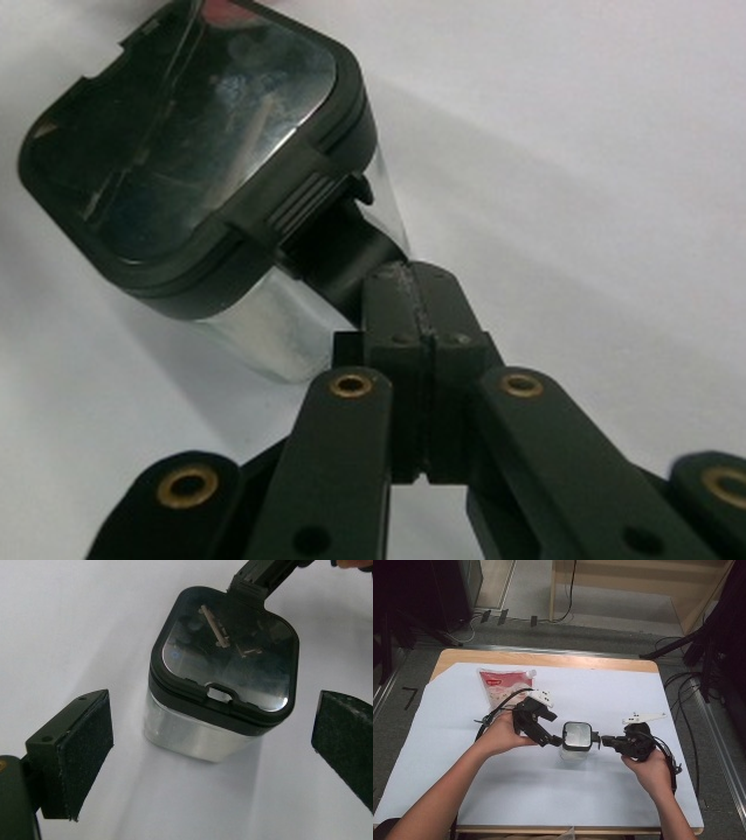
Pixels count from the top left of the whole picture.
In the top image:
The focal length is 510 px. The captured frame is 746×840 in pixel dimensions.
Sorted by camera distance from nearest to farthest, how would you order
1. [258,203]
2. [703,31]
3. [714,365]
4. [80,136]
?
1. [258,203]
2. [80,136]
3. [714,365]
4. [703,31]

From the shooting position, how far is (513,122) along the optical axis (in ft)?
0.672

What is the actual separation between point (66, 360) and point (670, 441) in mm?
220

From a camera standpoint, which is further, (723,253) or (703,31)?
(703,31)

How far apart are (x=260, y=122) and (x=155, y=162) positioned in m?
0.026

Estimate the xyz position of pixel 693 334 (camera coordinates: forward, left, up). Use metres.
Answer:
(0.154, -0.097, -0.017)

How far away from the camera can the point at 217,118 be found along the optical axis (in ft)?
0.378

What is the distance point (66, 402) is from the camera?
19.7 centimetres

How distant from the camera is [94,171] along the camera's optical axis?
0.118 m

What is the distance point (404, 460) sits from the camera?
77mm

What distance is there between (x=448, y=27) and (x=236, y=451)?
0.206 m

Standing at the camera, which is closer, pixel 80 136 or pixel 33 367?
pixel 80 136

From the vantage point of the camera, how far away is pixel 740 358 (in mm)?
148

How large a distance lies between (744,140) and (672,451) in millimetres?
113

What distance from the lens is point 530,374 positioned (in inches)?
2.89

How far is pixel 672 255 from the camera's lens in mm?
166

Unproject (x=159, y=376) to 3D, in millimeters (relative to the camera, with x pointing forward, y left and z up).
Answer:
(192, 81, -37)
